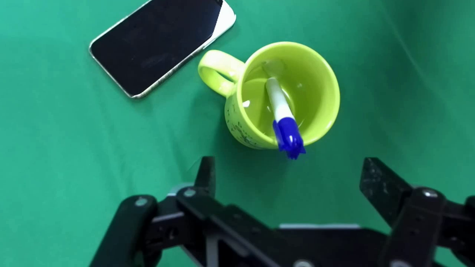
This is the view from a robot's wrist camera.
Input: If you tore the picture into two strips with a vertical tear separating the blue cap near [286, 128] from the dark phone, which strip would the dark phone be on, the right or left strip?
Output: left
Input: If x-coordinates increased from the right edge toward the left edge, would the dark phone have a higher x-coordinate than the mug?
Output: yes
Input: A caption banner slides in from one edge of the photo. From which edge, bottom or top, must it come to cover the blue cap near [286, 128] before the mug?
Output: bottom
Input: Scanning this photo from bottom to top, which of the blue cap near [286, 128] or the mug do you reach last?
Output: the mug
